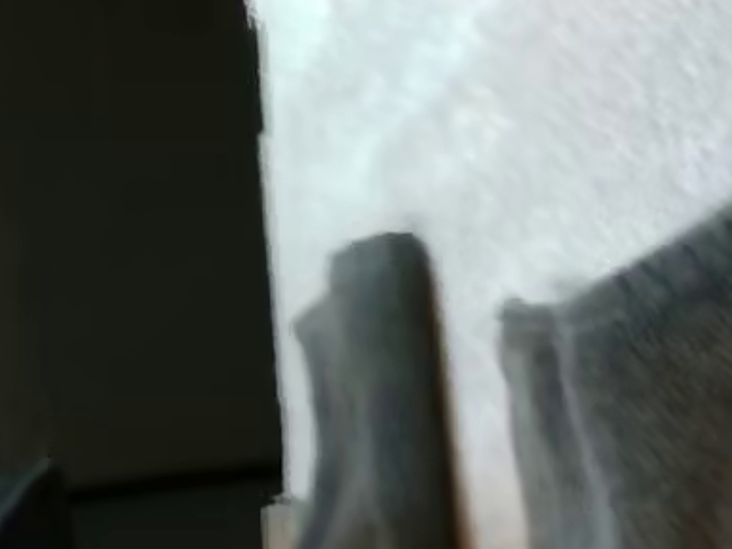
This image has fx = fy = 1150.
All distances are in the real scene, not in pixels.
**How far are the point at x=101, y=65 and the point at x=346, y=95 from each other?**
75.2 cm.

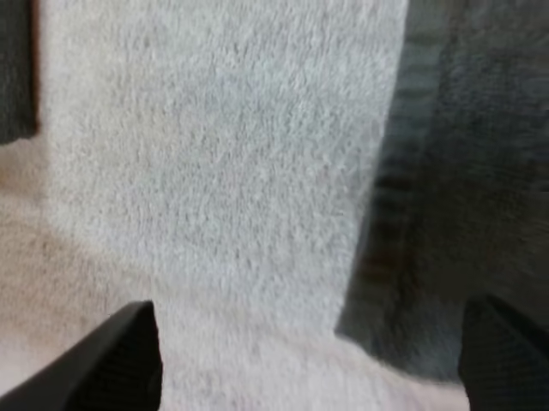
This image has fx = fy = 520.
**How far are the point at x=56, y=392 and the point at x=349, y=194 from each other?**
17.6 cm.

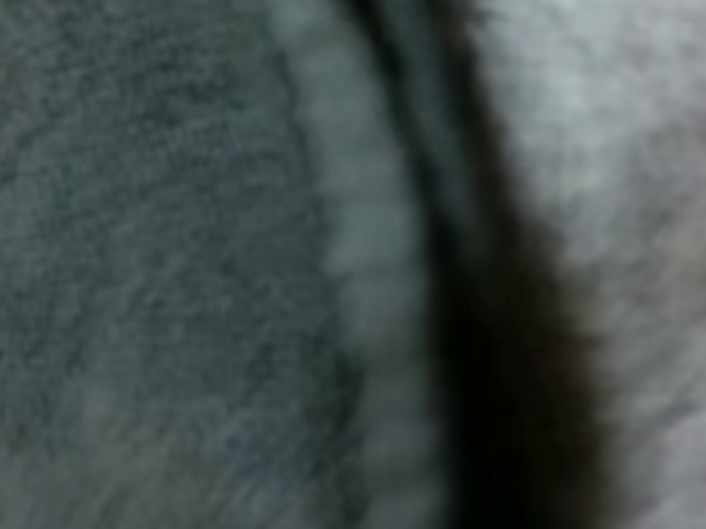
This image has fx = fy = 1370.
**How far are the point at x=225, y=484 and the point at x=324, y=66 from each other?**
5.4 cm.

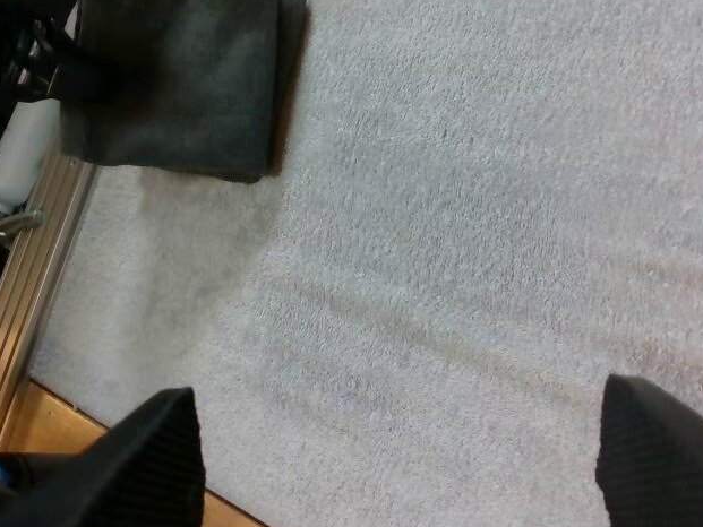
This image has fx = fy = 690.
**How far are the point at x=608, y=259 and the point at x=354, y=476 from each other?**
19.5 cm.

